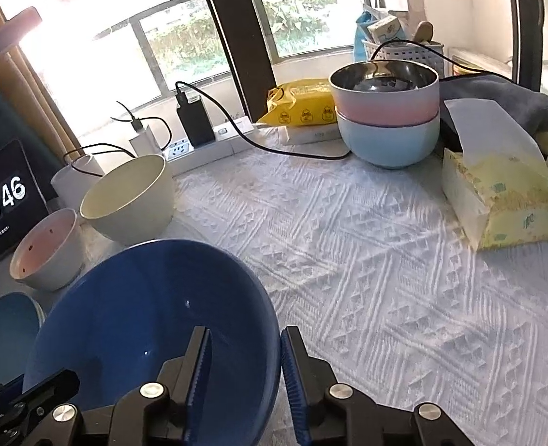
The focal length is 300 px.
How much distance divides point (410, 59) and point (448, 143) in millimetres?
134

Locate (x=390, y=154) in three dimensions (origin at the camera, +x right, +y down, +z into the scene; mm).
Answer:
(122, -73, 289)

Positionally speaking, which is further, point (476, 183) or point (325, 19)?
point (325, 19)

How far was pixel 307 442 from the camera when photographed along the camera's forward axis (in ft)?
0.205

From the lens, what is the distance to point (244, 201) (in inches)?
13.45

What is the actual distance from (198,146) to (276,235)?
216 mm

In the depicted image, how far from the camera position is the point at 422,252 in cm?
23.4

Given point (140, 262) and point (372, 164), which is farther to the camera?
point (372, 164)

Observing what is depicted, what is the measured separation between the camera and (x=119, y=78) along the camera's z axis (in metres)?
1.449

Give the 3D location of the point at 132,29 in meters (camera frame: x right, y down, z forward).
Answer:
(-0.760, -1.140, 1.300)

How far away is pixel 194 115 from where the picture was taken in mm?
396

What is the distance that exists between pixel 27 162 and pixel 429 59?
0.667m

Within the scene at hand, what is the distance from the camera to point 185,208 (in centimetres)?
36.0

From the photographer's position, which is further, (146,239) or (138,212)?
(146,239)

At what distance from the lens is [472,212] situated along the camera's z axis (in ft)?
0.703

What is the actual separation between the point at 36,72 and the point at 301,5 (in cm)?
183.6

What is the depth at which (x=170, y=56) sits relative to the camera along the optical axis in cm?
148.3

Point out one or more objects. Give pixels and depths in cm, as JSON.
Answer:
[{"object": "tablecloth", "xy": [394, 288], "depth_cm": 21.7}]
